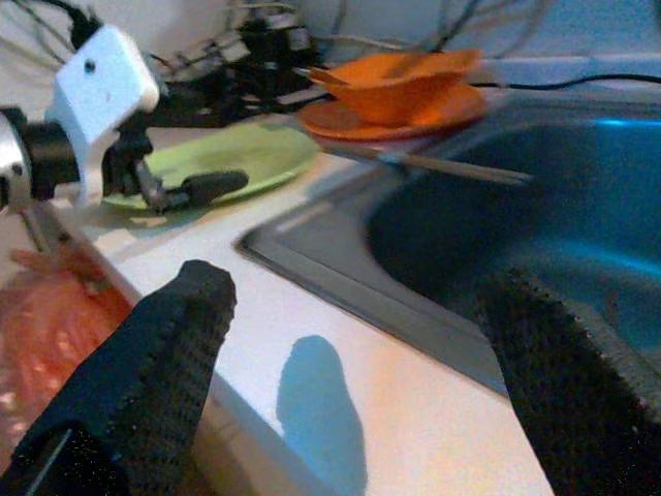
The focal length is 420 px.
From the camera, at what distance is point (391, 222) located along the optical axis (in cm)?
33.8

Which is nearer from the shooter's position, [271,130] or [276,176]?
[276,176]

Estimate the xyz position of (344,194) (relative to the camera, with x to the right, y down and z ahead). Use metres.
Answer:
(0.012, -0.038, 0.335)

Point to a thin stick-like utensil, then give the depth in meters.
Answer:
(433, 163), 0.344 meters

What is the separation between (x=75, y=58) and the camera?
0.767 feet

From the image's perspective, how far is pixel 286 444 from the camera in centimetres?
15.8

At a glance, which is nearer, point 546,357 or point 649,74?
point 546,357

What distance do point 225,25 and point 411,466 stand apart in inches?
37.25

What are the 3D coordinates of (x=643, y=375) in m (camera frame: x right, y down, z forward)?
(0.046, 0.020, 0.061)

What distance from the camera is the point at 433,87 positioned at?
430 mm

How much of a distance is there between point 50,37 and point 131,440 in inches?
33.75

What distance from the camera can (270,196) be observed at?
1.174 ft

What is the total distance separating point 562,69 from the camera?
0.503m

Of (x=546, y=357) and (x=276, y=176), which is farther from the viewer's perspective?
(x=276, y=176)

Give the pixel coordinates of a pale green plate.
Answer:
[231,154]

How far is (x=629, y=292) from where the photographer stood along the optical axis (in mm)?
426

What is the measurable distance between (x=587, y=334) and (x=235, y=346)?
0.169 meters

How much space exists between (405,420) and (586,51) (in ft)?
1.693

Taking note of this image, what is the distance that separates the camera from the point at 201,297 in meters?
0.081
